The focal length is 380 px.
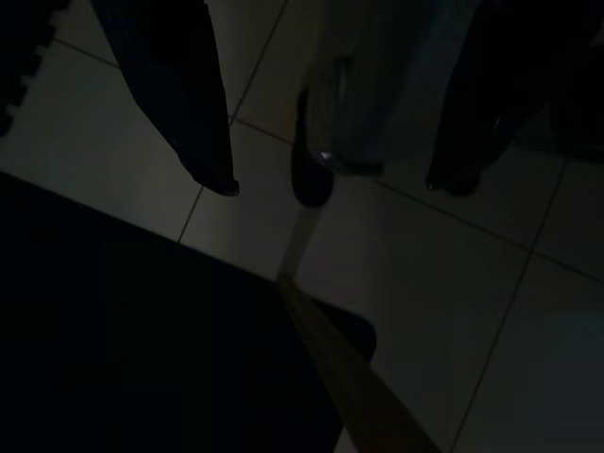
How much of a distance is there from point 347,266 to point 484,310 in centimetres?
27.1

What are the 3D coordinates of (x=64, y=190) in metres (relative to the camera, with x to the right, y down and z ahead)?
(-0.407, -0.074, 0.633)

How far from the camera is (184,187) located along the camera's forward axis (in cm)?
64.4

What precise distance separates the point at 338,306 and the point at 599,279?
0.50 meters

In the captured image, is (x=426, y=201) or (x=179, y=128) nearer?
(x=179, y=128)

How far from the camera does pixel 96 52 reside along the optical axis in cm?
63.0

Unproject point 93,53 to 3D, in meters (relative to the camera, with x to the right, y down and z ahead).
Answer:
(-0.356, -0.308, 0.631)

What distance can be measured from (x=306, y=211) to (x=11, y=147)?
51.4cm

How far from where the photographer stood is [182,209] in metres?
0.65

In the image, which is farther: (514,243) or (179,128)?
(514,243)

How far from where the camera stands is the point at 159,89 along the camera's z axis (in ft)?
0.24

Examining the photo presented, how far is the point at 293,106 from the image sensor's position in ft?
2.13

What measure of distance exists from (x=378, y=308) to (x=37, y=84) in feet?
2.32

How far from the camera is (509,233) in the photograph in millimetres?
681

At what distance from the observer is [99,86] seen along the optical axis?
0.63 meters

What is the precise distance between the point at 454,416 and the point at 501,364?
0.435 feet

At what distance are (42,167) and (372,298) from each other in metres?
0.62

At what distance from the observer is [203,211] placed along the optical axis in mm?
651

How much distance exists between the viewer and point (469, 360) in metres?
0.69

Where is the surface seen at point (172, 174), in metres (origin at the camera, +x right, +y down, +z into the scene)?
(-0.224, -0.102, 0.642)

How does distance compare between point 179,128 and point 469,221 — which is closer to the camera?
point 179,128
